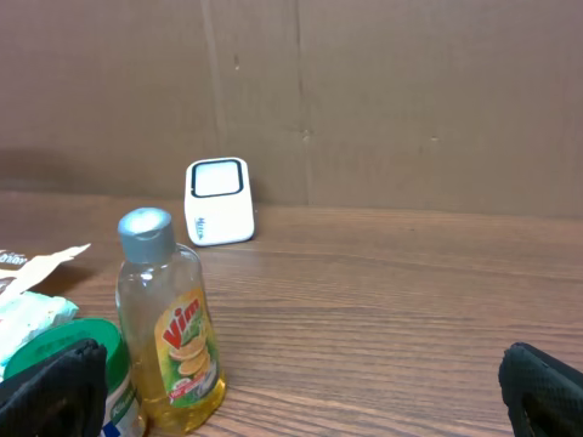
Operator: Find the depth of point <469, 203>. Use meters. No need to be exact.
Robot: About 0.57 m.
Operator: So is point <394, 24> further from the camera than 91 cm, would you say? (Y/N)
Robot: N.
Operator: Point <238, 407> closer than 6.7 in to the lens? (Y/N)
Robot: N.
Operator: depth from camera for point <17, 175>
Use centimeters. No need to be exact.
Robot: About 84 cm.
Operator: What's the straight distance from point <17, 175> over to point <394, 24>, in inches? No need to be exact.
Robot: About 31 in.
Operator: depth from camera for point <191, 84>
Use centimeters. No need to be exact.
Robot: About 63 cm.
